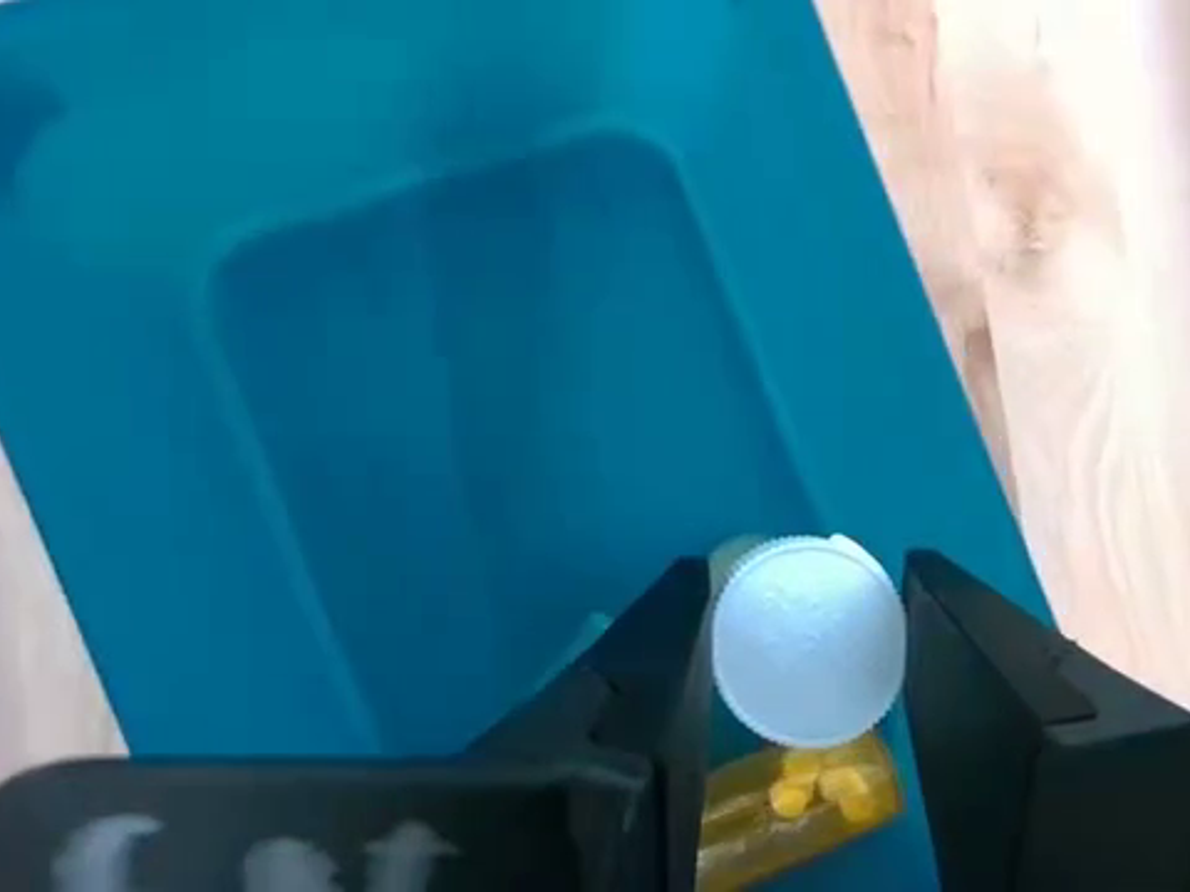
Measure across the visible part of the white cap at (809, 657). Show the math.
True span ~ 2.7 cm
Edges: (809, 538), (809, 747)
Apparent span = 747 - 538 = 209 px
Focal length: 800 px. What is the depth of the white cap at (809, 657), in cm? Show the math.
Depth = focal length * true span / apparent span = 800 * 2.7 / 209 = 10.3 cm
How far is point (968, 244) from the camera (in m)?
0.212
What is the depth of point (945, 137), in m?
0.212
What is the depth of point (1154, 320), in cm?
22.4
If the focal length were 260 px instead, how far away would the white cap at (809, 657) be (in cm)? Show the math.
Depth = focal length * true span / apparent span = 260 * 2.7 / 209 = 3.4 cm
